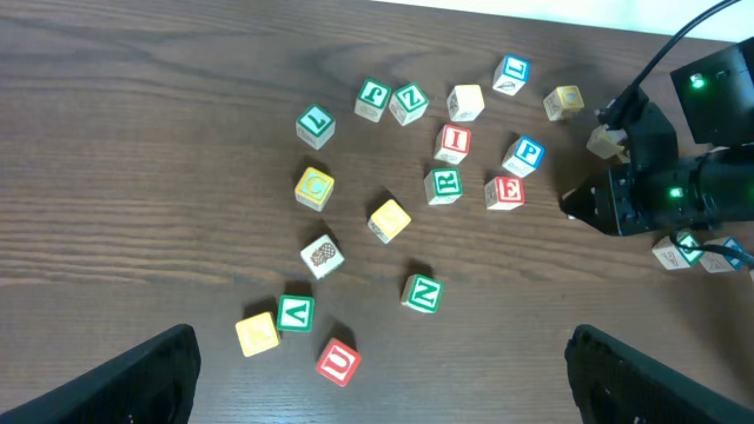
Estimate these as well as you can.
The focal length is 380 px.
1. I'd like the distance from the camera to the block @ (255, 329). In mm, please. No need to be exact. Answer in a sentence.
The block @ (255, 329) is at a depth of 333 millimetres.
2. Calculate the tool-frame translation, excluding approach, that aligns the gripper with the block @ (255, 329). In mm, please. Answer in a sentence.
Aligning the claw with the block @ (255, 329) in the tool frame takes 108 millimetres left and 166 millimetres down.
